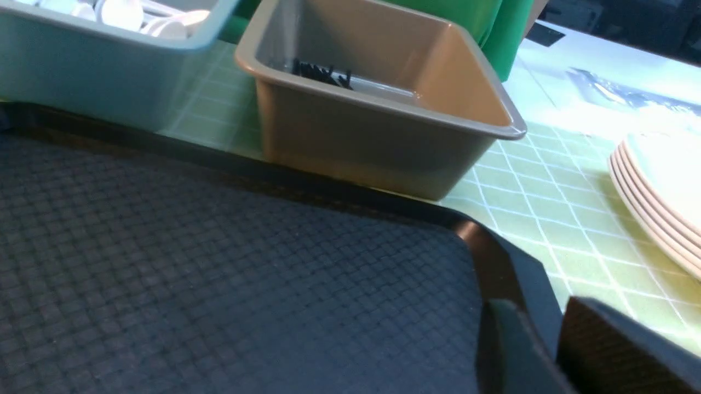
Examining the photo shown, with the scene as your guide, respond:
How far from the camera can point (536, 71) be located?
0.85 meters

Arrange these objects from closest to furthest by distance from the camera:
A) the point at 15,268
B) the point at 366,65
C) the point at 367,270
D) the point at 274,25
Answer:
the point at 15,268 → the point at 367,270 → the point at 274,25 → the point at 366,65

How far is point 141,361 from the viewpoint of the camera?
248mm

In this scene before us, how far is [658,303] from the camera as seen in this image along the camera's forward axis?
1.296 ft

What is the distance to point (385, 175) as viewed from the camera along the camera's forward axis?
1.392ft

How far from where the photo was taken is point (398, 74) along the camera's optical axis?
2.079 feet

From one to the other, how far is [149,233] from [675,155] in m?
0.53

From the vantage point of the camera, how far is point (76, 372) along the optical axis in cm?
23.5

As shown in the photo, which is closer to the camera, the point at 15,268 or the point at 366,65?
the point at 15,268

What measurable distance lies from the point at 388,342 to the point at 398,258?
79mm

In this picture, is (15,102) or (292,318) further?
(15,102)

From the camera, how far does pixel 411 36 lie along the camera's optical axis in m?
0.61

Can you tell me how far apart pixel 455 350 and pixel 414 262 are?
7.6cm

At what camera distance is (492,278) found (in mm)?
346

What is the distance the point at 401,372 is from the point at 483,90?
0.29 m

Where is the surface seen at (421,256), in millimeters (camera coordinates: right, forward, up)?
(45, 368, -37)

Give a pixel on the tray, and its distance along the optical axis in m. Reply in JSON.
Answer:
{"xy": [219, 273], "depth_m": 0.308}

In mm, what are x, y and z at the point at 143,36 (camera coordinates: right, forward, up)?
(-151, 346, 118)
